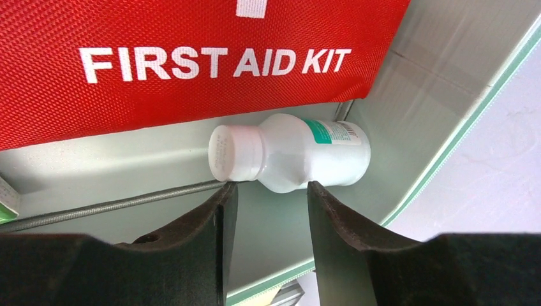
Aligning the TCP with the small green packet near (x=10, y=197) requires a shift to the left.
